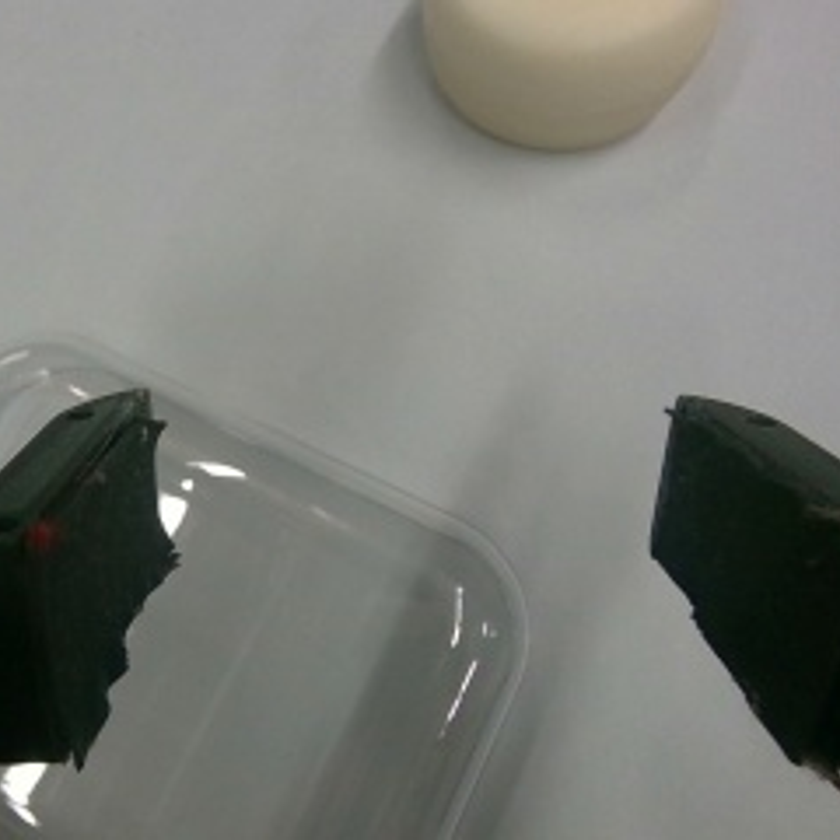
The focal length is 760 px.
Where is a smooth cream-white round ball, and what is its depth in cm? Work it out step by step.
Pixel: (558, 71)
Edges: (435, 75), (687, 75)
Apparent size = 687 - 435 = 252 px
Actual size ≈ 5.6 cm
Distance = focal length · actual size / apparent size = 760 · 5.6 / 252 = 16.9 cm
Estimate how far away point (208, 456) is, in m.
0.176
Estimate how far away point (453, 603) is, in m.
0.160
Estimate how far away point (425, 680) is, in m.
0.156
